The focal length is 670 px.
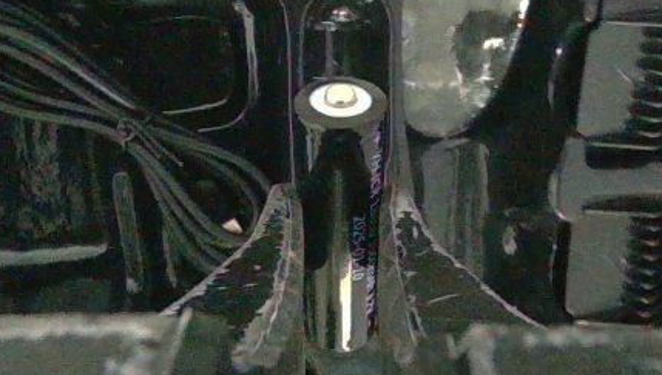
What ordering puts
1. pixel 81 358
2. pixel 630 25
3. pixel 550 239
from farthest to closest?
pixel 550 239, pixel 630 25, pixel 81 358

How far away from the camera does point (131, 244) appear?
0.195 m

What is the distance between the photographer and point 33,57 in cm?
16.7

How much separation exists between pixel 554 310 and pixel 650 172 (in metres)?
0.052

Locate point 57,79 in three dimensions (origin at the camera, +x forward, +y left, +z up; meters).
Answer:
(0.172, 0.071, 0.028)

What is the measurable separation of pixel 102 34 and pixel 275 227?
97mm

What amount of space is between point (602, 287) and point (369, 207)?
111 millimetres

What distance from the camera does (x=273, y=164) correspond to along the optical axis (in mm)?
192

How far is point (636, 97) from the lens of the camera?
0.189 metres

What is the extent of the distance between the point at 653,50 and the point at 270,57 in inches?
4.28

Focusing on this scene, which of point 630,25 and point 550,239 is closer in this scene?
point 630,25

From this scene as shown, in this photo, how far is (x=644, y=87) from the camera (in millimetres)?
187

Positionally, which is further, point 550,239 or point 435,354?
point 550,239

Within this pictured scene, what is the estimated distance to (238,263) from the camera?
0.097 metres

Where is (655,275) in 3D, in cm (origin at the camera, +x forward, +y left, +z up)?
(21.2, -10.4, -2.8)

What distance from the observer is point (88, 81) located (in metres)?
0.172

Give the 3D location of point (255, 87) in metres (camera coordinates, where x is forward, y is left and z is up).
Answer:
(0.186, 0.021, 0.028)

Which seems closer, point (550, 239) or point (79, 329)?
point (79, 329)

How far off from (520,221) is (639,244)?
38 mm

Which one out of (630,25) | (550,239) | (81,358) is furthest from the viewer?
(550,239)

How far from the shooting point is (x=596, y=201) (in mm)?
198

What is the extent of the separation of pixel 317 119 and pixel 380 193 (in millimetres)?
21

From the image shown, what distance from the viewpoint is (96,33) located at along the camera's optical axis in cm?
17.7
